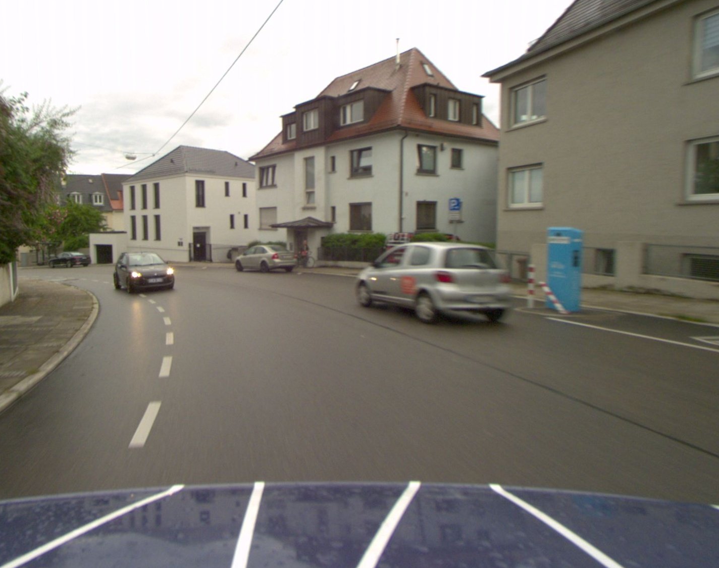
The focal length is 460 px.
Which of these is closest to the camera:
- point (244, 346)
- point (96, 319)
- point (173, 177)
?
point (244, 346)

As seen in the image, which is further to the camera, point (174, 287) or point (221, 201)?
point (221, 201)

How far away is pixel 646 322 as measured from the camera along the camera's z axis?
10511 mm

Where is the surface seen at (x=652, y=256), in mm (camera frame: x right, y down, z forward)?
(7442, -805, 14160)

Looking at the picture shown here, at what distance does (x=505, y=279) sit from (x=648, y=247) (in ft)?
24.5

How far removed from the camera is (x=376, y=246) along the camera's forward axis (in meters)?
24.2

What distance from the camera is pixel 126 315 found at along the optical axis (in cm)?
1089

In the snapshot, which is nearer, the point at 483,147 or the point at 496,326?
the point at 496,326

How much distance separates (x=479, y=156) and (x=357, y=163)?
7457 mm

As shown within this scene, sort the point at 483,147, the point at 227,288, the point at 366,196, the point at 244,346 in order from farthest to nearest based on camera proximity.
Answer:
the point at 483,147 > the point at 366,196 > the point at 227,288 > the point at 244,346

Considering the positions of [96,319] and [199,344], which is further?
[96,319]

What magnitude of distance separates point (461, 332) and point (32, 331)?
8.18 m

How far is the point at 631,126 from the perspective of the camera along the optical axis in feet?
47.8

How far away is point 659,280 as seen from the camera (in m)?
13.3

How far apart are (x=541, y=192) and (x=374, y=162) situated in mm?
9504

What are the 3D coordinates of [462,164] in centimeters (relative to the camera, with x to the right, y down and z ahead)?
(549, -691, 2782)

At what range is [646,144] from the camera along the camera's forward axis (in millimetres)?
14250

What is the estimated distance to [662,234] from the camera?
46.3ft

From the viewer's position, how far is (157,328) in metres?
9.19

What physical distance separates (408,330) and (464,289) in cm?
147

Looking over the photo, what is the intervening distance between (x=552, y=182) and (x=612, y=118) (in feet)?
8.87

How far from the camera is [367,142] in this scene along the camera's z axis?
25.3m

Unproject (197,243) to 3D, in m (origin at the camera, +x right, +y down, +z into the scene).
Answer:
(-13.62, -3.35, 36.10)
